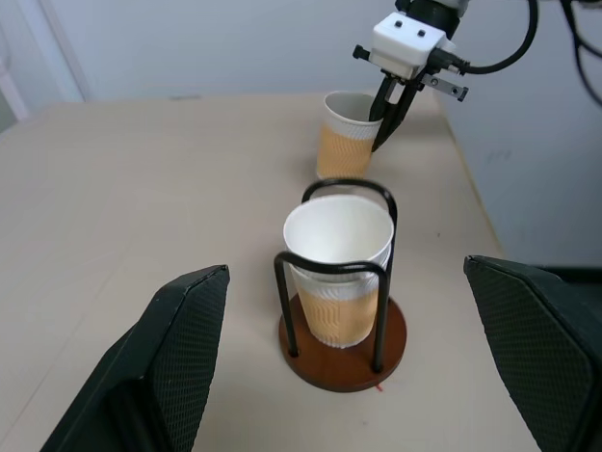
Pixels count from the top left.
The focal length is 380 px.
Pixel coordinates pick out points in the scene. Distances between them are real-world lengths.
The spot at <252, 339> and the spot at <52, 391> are 15.2 cm apart.
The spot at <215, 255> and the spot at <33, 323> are 16.5 cm apart.
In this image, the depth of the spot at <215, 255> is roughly 36.7 cm.
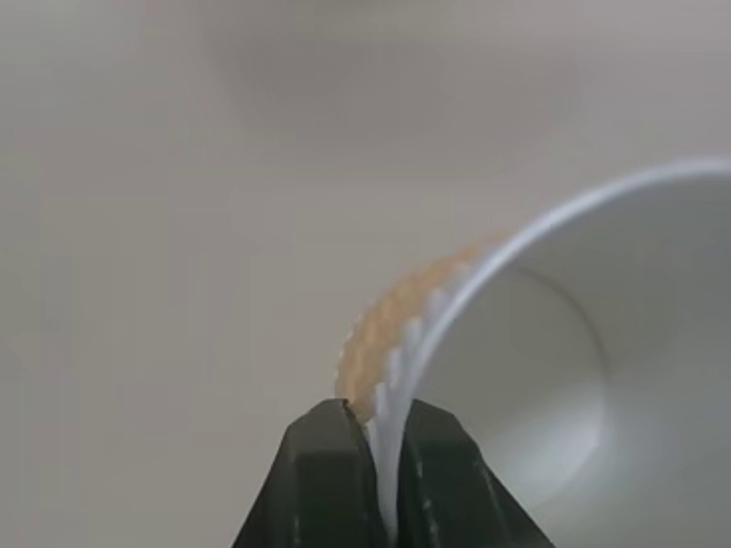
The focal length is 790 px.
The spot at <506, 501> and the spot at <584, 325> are 9.4 cm apart.
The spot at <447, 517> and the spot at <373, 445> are 1.3 cm apart.
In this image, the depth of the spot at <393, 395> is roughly 7.9 cm.
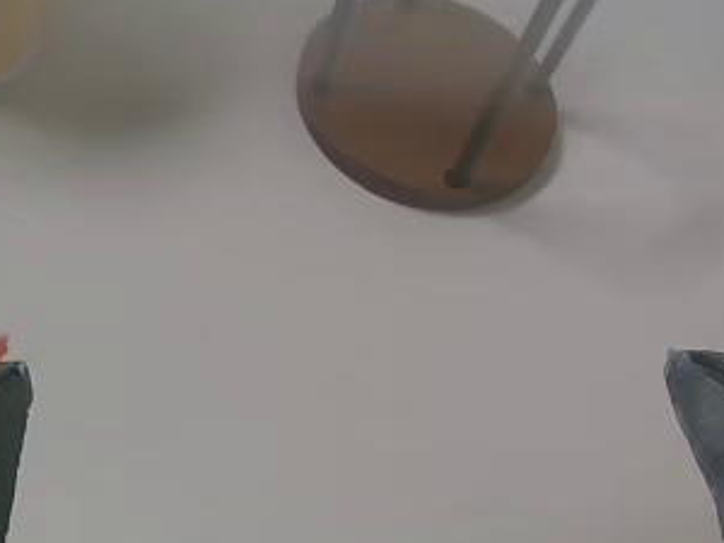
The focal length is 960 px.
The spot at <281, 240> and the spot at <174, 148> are 5.3 cm apart.
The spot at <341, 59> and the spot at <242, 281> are 11.1 cm apart.
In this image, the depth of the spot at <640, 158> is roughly 40.7 cm.
